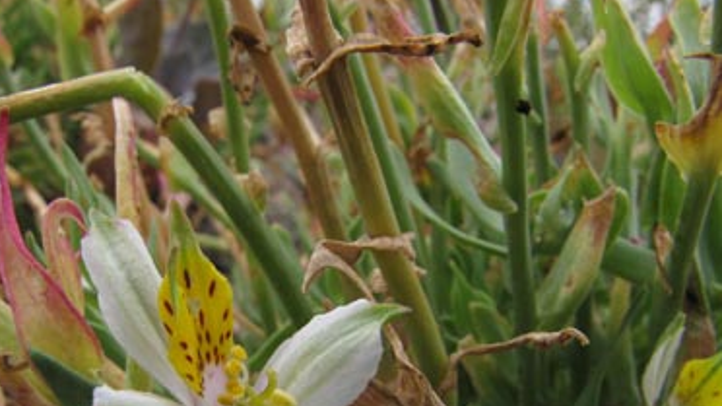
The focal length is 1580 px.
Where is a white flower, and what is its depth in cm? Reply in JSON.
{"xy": [208, 364], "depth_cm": 18.2}
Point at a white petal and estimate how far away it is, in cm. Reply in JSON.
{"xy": [131, 296], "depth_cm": 18.0}
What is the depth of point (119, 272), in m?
0.179
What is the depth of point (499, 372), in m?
0.248
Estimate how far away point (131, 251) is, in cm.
18.0
